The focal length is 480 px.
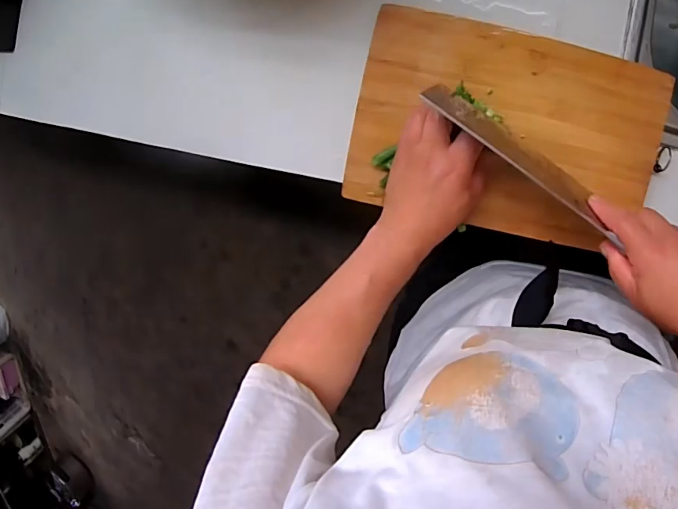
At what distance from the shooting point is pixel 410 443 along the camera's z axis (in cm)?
24.8

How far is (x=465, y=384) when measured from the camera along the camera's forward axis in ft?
0.891

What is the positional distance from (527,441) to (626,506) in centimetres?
6.5

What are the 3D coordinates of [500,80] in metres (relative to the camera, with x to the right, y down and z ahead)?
(0.148, -0.164, 0.411)

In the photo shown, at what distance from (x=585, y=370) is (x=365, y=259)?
206 mm

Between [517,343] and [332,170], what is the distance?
26.5 cm

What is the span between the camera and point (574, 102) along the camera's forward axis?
1.319ft

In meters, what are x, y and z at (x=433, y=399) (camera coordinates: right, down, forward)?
(0.051, 0.086, 0.268)

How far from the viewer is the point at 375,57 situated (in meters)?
0.438

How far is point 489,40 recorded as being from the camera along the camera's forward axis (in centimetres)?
40.2

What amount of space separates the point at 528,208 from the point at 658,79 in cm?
19.1

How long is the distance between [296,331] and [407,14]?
0.304 metres

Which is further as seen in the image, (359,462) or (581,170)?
(581,170)

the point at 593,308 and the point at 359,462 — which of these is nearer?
the point at 359,462

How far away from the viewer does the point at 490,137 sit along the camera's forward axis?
1.246 feet

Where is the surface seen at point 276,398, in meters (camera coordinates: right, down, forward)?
(-0.049, 0.103, 0.336)

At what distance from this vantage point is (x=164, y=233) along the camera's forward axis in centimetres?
146.9

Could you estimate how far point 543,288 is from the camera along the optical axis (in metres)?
0.365

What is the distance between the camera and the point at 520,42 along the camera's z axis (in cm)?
39.7

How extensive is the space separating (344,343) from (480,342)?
12.6cm
